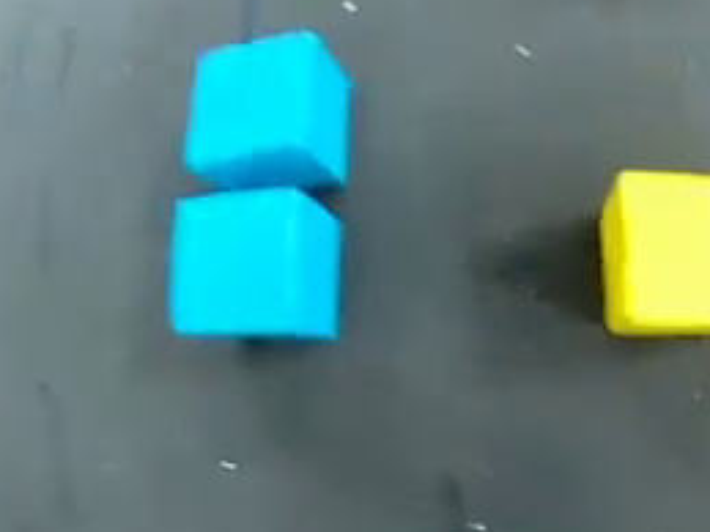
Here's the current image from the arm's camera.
which of the point at column 363, row 64 and the point at column 675, row 344 does the camera see from farther away
a: the point at column 675, row 344 b: the point at column 363, row 64
Answer:
b
Compute the depth of the point at column 527, row 393 in camera coordinates.
a: 7.5 centimeters b: 12.8 centimeters
Answer:
b
What's the depth of the point at column 694, row 86 in this frame?
a: 12.9 centimeters b: 6.6 centimeters
Answer:
a
